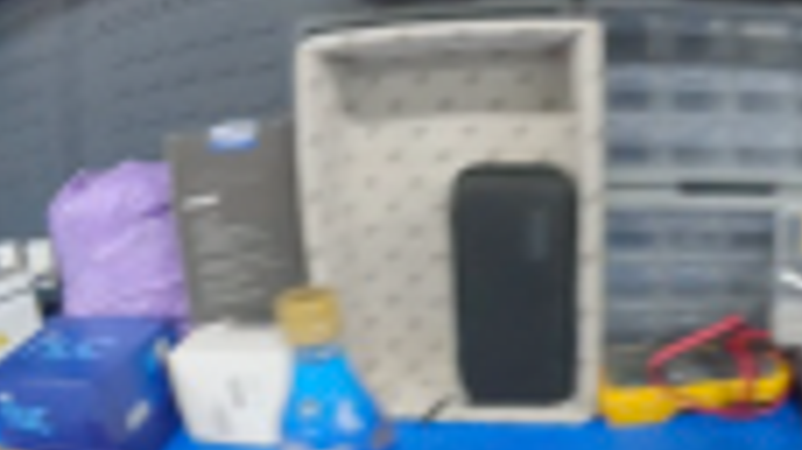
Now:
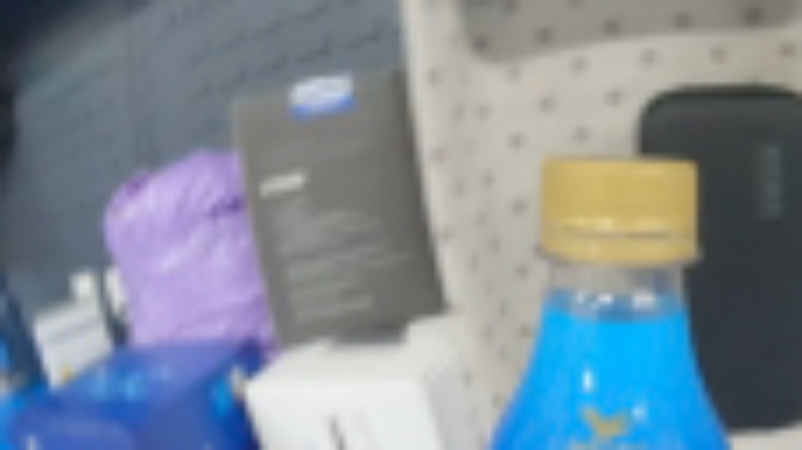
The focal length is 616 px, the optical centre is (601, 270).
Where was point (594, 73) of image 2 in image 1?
[430, 138]
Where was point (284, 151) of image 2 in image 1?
[204, 176]
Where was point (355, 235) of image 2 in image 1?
[251, 243]
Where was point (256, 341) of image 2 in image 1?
[173, 316]
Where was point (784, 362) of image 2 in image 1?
[546, 358]
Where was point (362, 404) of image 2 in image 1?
[255, 370]
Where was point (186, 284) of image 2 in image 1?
[119, 270]
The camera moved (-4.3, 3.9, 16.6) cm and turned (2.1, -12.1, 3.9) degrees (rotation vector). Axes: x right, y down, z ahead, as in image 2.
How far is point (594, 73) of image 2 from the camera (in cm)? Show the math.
Match in image 1: (430, 138)
Lens distortion: too large to triangulate
Estimated depth ≈ 40.7 cm
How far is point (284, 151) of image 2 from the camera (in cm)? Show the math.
Match in image 1: (204, 176)
Lens distortion: too large to triangulate
Estimated depth ≈ 40.2 cm
